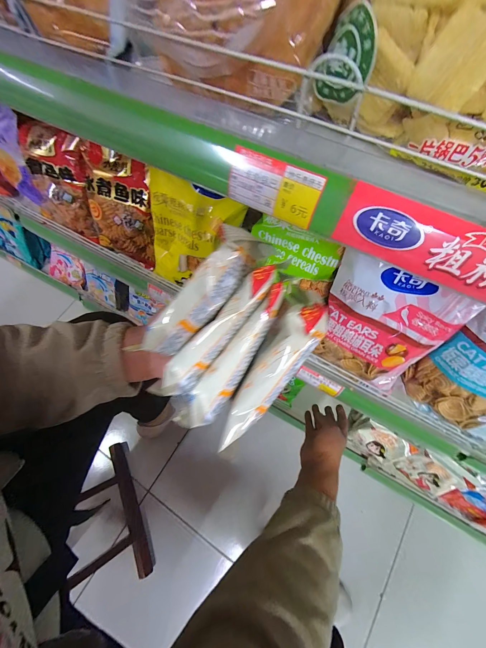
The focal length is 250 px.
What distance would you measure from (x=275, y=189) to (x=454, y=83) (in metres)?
0.100

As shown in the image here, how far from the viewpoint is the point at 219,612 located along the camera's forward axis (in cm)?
24.7

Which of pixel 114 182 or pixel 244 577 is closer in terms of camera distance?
pixel 244 577

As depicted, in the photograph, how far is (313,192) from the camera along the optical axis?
0.571ft

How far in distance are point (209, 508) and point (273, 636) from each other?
535mm

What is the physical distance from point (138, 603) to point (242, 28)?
933mm

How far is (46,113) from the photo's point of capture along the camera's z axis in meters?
0.243

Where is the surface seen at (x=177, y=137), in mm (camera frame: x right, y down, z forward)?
(-51, -144, 198)

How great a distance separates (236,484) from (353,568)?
328 millimetres

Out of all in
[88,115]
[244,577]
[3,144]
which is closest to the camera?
[88,115]

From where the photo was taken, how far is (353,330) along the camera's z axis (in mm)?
298

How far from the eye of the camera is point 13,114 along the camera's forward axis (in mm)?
405

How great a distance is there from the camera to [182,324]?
171 mm

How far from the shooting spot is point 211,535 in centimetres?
63.6

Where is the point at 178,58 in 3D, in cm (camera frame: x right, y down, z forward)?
(-4.3, -17.9, 17.2)

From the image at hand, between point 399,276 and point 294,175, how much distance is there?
0.144 m

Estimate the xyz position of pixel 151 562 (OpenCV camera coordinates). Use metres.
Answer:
(-0.223, 0.583, 0.622)

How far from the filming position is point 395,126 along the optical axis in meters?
0.153

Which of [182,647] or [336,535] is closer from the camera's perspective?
[182,647]

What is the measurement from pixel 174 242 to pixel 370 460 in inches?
24.30

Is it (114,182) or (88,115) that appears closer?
(88,115)

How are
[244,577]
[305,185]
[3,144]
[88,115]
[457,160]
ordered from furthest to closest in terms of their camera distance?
1. [3,144]
2. [244,577]
3. [88,115]
4. [305,185]
5. [457,160]

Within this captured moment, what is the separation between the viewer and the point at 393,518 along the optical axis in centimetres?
63.5
